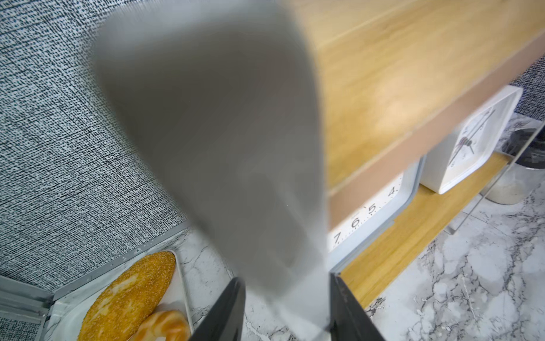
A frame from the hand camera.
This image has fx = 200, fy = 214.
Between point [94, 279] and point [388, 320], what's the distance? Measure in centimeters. Around 56.9 cm, point to point.
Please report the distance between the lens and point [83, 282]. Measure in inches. About 17.3 in.
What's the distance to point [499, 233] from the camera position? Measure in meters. Looks like 0.300 m.
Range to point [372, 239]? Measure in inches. 7.1 in.
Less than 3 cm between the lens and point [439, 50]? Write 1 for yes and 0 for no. 0
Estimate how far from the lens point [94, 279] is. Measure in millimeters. Estimated at 437 mm.
